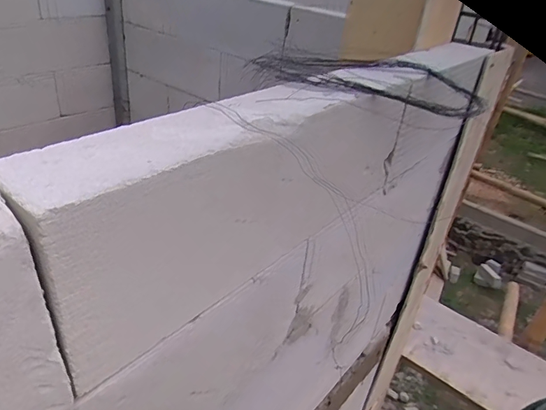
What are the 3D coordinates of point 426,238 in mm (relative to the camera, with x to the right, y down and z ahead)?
(446, 96, 1235)

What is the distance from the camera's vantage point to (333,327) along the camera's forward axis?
0.900 m

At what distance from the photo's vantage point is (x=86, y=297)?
34.0 cm

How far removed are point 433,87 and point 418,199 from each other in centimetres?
40.4

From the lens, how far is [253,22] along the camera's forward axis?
4.177 ft

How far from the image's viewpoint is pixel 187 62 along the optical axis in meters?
1.581

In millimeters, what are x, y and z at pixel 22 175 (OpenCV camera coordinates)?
(-186, -22, 316)

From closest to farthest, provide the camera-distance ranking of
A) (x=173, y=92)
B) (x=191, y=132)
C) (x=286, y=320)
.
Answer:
(x=191, y=132) → (x=286, y=320) → (x=173, y=92)

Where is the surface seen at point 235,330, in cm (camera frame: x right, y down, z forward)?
(-4.8, 16.3, 55.3)

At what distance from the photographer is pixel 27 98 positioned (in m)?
1.567

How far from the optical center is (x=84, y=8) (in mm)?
1521

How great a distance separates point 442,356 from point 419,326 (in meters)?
0.167

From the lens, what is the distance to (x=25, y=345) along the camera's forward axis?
0.315 metres

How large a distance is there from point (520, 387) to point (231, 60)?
5.043ft

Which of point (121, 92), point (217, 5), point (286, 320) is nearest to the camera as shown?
point (286, 320)

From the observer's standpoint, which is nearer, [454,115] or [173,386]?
[173,386]

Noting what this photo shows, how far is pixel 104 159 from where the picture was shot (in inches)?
13.82

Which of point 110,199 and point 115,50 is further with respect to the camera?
point 115,50

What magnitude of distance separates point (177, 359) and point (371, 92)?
40.7 centimetres

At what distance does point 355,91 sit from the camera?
550mm

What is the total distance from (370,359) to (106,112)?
1389 millimetres

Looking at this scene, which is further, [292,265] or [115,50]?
[115,50]

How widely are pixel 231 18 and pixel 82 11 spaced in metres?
0.589
